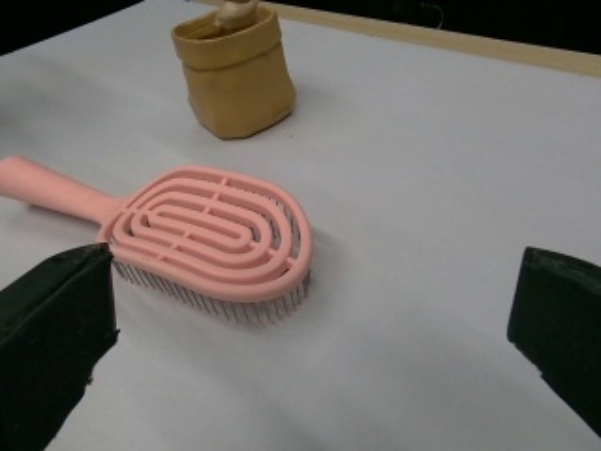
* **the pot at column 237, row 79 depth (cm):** 28
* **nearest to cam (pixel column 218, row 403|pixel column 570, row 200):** pixel column 218, row 403
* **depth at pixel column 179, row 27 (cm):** 29
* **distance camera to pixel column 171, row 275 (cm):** 18
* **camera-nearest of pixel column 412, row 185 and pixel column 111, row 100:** pixel column 412, row 185
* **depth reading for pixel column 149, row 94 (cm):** 39
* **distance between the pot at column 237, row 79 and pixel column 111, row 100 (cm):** 18
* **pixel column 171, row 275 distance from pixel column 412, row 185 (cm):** 16
